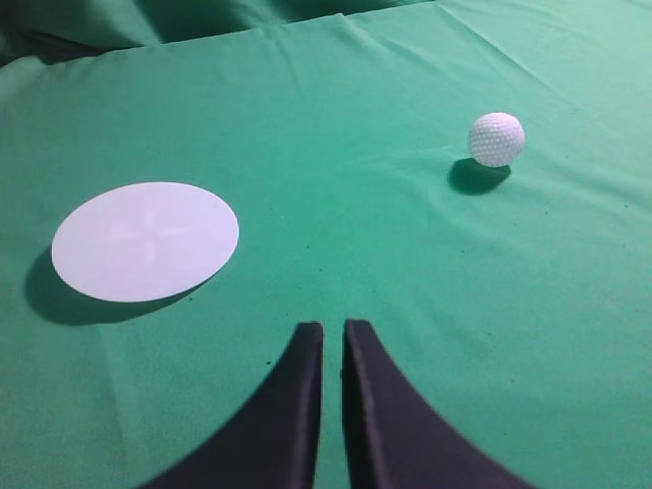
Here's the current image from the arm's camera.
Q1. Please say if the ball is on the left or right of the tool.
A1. right

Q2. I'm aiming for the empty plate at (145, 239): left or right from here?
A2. left

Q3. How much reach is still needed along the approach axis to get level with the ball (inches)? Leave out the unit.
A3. 10.0

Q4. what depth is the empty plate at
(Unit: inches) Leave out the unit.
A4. 13.4

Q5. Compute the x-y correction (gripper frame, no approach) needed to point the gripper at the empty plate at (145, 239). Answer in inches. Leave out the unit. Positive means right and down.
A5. [-5.0, 2.3]

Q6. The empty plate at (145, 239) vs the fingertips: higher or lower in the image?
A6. higher

